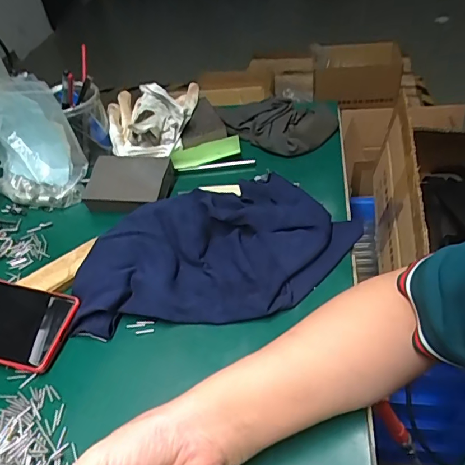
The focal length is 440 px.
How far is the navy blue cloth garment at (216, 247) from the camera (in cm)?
46.9
